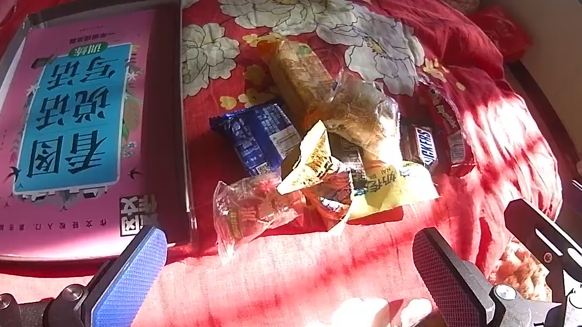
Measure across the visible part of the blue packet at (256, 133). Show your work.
Physical size ≈ 4.9 cm
Edge pixels: (235, 151), (283, 111)
Apparent size = sqrt((283 - 235)^2 + (151 - 111)^2) = 62 px
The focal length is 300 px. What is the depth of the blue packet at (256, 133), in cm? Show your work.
Distance from the camera = focal length * physical size / apparent size = 300 * 4.9 / 62 = 23.7 cm
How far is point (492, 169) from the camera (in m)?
0.27
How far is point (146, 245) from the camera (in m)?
0.09
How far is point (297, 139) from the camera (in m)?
0.23
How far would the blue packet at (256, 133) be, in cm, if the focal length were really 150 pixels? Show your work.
Distance from the camera = focal length * physical size / apparent size = 150 * 4.9 / 62 = 11.9 cm
